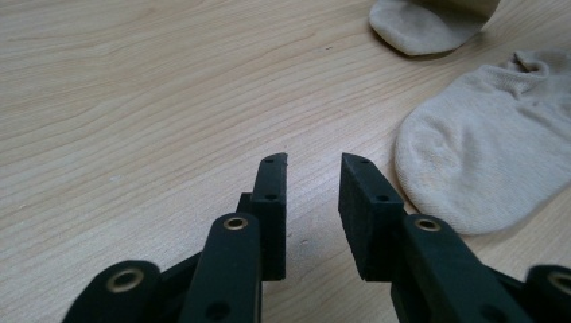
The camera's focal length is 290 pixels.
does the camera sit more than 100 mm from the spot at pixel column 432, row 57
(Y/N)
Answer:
Y.
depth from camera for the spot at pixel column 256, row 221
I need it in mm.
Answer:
71 mm.
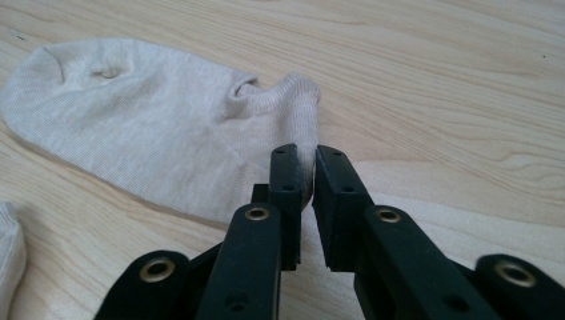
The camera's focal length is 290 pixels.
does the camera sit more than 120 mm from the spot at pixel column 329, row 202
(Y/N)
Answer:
N.
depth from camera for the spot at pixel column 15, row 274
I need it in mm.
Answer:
102 mm.
